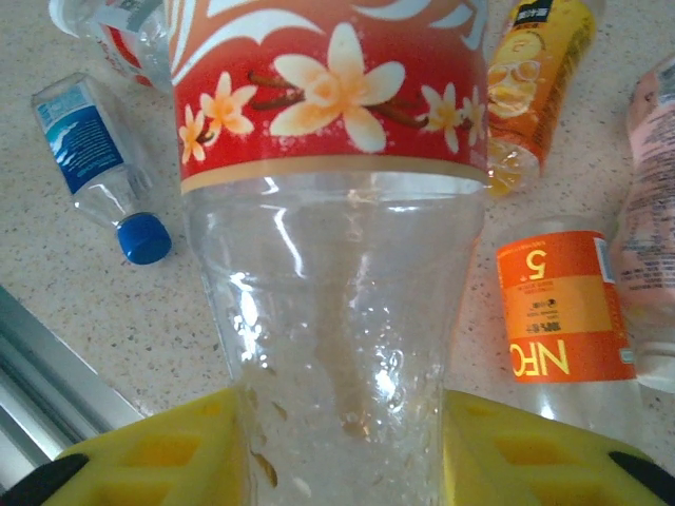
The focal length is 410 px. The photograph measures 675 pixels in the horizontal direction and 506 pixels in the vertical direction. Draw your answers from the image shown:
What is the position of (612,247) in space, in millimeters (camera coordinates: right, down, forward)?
(159, -6, 238)

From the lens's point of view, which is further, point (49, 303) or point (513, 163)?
point (49, 303)

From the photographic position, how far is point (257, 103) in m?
0.066

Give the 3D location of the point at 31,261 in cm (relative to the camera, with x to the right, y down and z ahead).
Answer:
(-23.7, 0.4, 31.5)

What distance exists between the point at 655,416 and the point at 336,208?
10.40 inches

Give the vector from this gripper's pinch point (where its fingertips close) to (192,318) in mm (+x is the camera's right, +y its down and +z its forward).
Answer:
(-102, 8, 191)

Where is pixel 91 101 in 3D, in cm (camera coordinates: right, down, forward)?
(-17.9, -11.2, 29.5)

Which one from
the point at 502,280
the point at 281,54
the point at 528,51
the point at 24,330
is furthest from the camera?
the point at 24,330

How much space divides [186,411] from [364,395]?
1.35 inches

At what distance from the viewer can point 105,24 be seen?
12.15 inches

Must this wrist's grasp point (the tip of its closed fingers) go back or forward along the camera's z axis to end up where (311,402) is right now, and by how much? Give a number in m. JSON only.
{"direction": "back", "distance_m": 0.019}

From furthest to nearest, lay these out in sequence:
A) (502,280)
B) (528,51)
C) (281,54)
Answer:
(528,51) > (502,280) > (281,54)

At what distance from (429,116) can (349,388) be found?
49 mm

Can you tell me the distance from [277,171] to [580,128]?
12.37 inches

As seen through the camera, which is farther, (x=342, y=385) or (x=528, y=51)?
(x=528, y=51)

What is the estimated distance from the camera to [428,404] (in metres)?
0.081

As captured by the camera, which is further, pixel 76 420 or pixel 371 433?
pixel 76 420

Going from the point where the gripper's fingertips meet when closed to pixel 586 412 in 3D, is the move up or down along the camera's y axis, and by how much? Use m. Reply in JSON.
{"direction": "down", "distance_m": 0.039}

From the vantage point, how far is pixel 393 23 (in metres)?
0.065

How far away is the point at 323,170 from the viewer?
6.6 centimetres

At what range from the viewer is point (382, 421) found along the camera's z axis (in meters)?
0.075

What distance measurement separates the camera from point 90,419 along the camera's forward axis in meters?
0.269

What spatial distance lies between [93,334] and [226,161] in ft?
0.908

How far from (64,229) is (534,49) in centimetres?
36.2

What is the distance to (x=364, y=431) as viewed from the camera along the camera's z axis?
2.94 inches

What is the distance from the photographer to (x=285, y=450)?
7.6 cm

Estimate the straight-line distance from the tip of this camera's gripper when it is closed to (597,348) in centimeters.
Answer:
15.9
